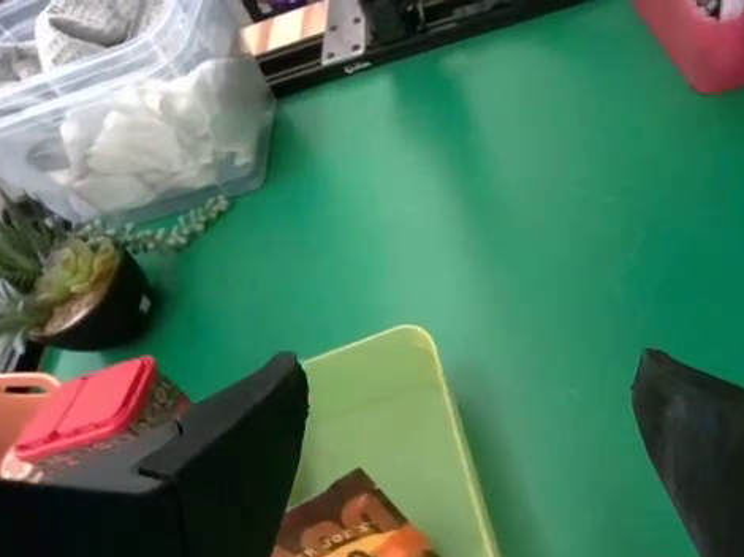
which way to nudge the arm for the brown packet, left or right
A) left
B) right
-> A
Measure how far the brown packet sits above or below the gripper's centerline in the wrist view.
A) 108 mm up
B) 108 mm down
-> B
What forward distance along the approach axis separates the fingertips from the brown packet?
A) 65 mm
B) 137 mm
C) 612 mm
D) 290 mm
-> A
